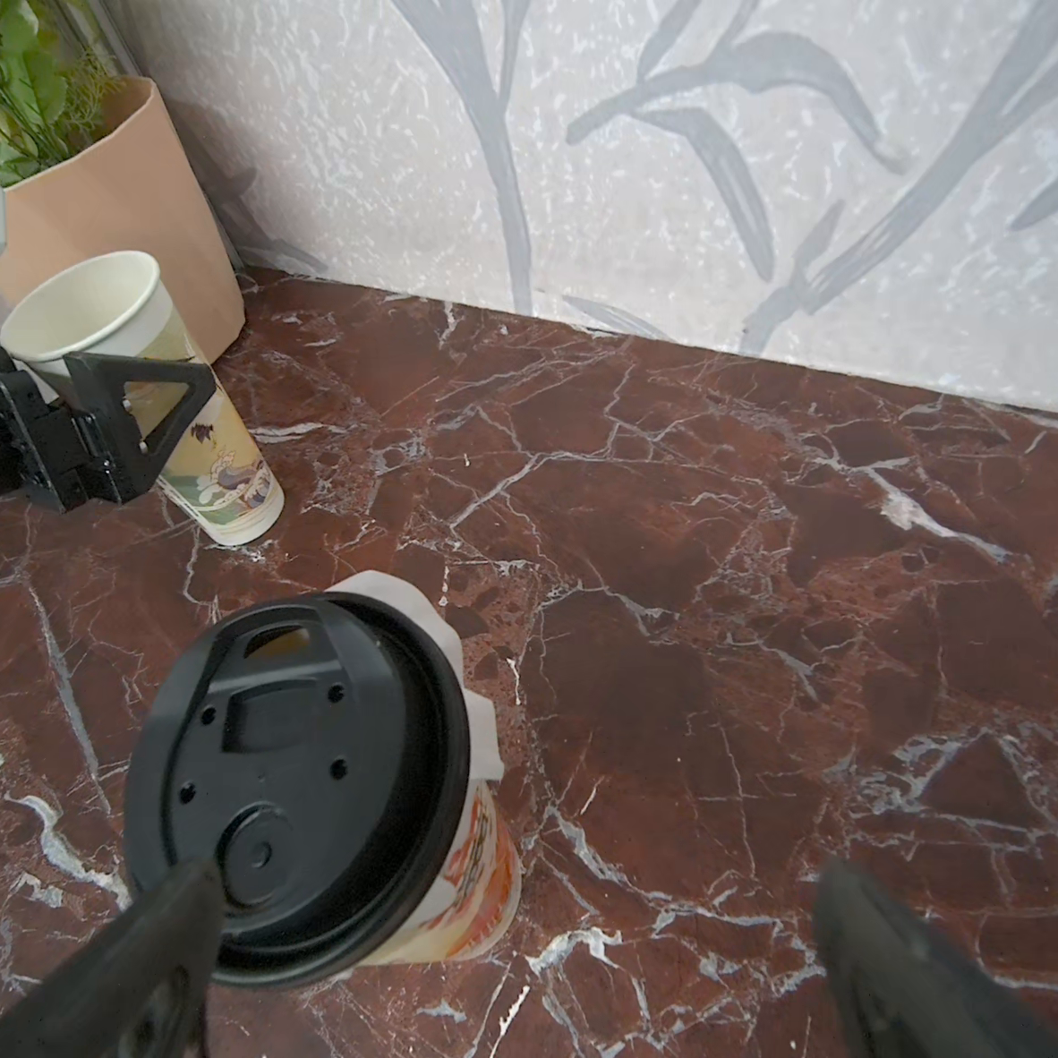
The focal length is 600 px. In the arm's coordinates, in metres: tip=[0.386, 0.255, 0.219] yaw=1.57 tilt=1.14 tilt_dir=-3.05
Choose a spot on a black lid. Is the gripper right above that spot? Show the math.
Black lid: at (302, 751)
Spot straight below the gripper: (609, 993)
Error right in the picture: about -0.056 m
Error up in the picture: about 0.032 m
Picture right, in the arm's axes = (cos(yaw), sin(yaw)) = (cos(1.57), sin(1.57)) = (0.001, 1.000)
Picture up, in the arm's axes = (-sin(yaw), cos(yaw)) = (-1.000, 0.001)
Move = error right * picture right + error up * picture up = -0.056 * (0.001, 1.000) + 0.032 * (-1.000, 0.001) = (-0.032, -0.056) m
Goal = tip + move = (0.386, 0.255) + (-0.032, -0.056) = (0.354, 0.199) m
Length of the move = sqrt((-0.032)^2 + (-0.056)^2) = 0.064 m
Lined up (within 0.02 m)? 0.064 >= 0.02, so no
